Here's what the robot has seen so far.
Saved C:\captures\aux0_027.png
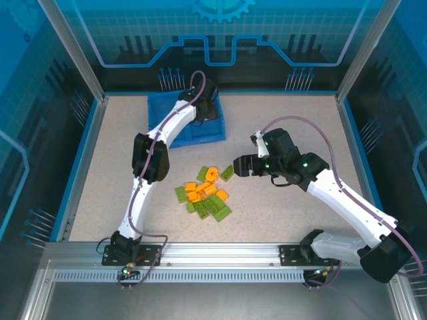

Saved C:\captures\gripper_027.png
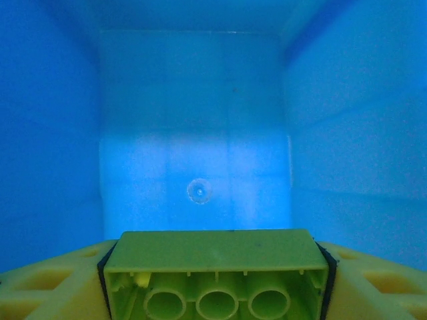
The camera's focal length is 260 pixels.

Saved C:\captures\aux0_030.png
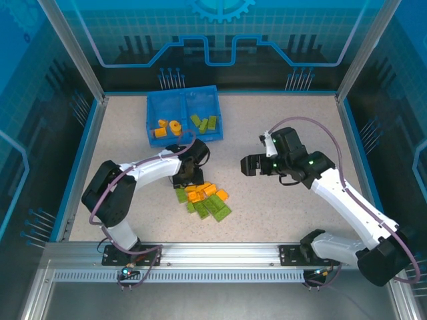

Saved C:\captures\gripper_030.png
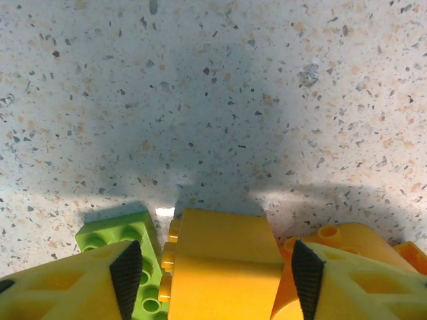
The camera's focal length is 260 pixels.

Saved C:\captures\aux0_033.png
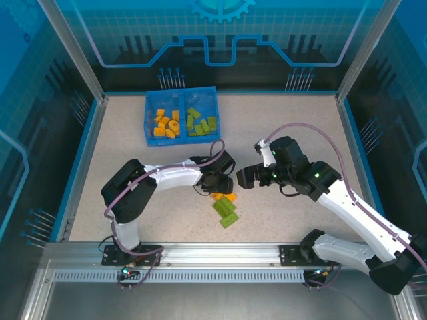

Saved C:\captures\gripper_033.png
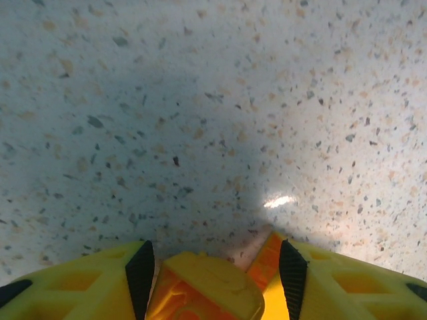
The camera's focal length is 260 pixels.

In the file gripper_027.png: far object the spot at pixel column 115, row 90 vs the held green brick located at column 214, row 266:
the spot at pixel column 115, row 90
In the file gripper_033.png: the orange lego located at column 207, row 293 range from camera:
2.9 inches
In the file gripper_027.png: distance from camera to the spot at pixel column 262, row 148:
7.1 inches
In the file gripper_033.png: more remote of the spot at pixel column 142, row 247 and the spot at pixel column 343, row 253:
the spot at pixel column 343, row 253
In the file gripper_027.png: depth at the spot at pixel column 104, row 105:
6.7 inches
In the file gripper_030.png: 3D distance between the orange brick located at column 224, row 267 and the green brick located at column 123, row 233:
1.9 inches
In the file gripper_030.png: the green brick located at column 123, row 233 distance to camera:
4.3 inches
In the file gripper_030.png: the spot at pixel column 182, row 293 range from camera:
3.6 inches
